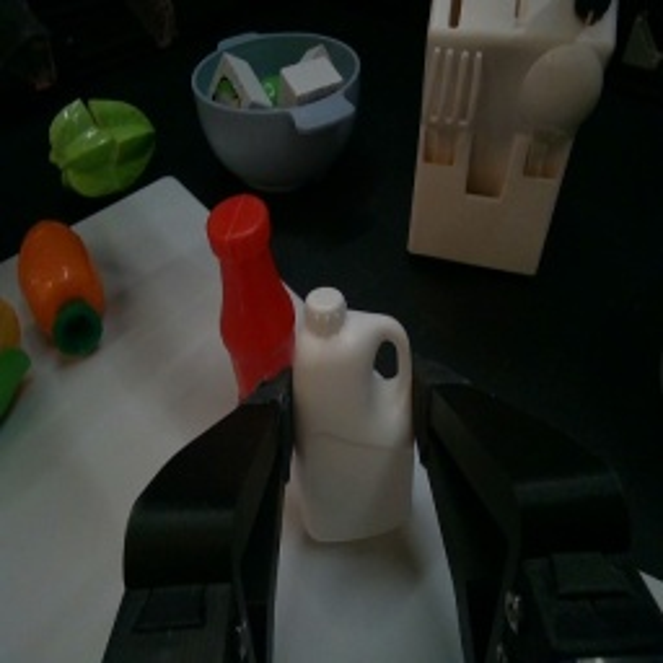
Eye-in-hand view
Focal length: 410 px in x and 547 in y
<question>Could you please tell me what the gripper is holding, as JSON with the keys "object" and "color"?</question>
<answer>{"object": "toy jug", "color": "white"}</answer>
<question>What's the distance to the red bottle at 249,306 from the camera position?</question>
<answer>142 millimetres</answer>
<question>i need the depth for the white mat at 115,532</question>
<answer>153 millimetres</answer>
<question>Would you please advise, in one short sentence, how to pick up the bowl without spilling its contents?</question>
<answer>Please grip it gently by the rim or a side handle and keep it level while lifting.</answer>
<question>Tell which is farther away: the green pepper at 99,135 or the carrot at 58,280.</question>
<answer>The green pepper</answer>
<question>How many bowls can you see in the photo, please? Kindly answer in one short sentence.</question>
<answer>There is one bowl in the photo.</answer>
